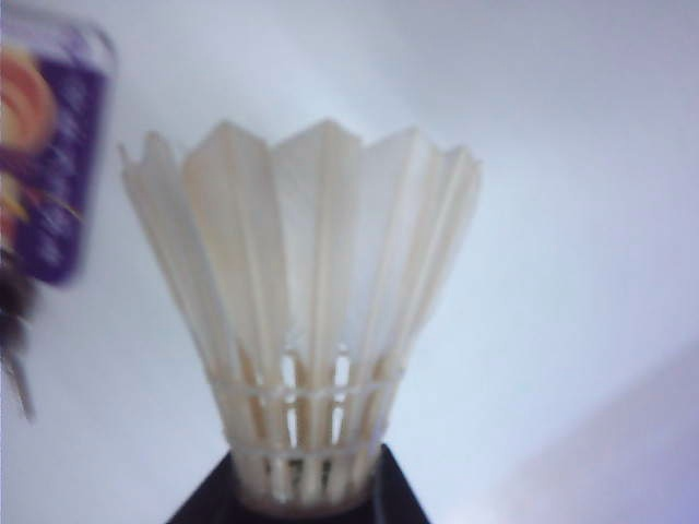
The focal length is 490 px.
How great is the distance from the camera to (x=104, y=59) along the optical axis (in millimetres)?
200

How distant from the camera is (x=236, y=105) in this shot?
19.2cm

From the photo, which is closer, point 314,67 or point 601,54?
point 601,54

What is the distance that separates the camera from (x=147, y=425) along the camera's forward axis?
0.23 meters

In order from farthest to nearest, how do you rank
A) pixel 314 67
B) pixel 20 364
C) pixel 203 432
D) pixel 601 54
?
1. pixel 20 364
2. pixel 203 432
3. pixel 314 67
4. pixel 601 54

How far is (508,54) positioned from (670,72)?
0.160 feet

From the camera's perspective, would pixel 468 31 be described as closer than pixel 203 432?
Yes

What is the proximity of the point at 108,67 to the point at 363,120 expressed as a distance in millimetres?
108

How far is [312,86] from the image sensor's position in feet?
0.60

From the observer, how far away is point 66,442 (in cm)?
24.1

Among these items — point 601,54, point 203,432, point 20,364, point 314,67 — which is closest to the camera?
point 601,54

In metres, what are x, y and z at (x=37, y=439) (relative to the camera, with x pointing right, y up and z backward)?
(-0.159, -0.087, -0.246)

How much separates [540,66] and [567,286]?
74mm

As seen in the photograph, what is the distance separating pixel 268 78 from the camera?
18.7 centimetres

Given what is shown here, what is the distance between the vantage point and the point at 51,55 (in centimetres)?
20.5

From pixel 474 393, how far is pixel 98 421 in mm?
174

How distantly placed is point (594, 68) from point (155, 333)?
0.20 metres

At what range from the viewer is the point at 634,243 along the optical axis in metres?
0.16

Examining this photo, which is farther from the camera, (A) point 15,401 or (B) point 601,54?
(A) point 15,401

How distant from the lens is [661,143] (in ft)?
0.51

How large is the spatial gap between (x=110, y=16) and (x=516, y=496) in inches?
9.69

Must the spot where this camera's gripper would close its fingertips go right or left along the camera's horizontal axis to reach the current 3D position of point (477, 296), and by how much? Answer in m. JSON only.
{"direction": "right", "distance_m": 0.052}

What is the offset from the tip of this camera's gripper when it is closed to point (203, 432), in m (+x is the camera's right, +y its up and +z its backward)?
(-0.059, -0.037, -0.124)

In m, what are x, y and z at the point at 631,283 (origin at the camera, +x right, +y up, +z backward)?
(0.090, -0.007, -0.165)

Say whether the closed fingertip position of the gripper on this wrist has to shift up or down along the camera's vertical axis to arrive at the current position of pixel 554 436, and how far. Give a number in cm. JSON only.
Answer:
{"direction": "down", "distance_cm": 2.4}

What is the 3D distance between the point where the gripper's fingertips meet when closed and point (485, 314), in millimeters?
102

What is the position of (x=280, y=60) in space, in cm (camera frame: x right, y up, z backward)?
(-2.9, 7.5, -18.5)
